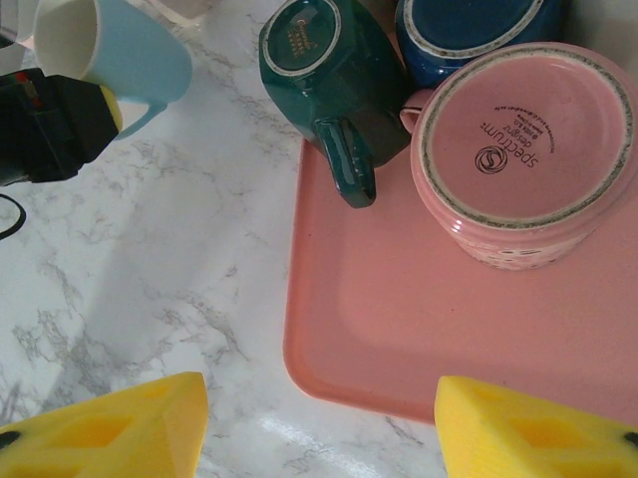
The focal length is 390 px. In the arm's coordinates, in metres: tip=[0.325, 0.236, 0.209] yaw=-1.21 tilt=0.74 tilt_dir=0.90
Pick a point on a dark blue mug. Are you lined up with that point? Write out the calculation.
Dark blue mug: at (478, 25)
Where the gripper would land if lowered straight down: (442, 344)
Error right in the picture: about 0.039 m
Error up in the picture: about 0.163 m
Picture right, in the arm's axes = (cos(yaw), sin(yaw)) = (cos(-1.21), sin(-1.21)) = (0.353, -0.936)
Picture up, in the arm's axes = (-sin(yaw), cos(yaw)) = (0.936, 0.353)
Move = error right * picture right + error up * picture up = 0.039 * (0.353, -0.936) + 0.163 * (0.936, 0.353) = (0.166, 0.021) m
New position = tip + move = (0.325, 0.236) + (0.166, 0.021) = (0.491, 0.257) m
Length of the move = sqrt(0.166^2 + 0.021^2) = 0.167 m
Lined up (within 0.02 m)? 0.167 >= 0.02, so no
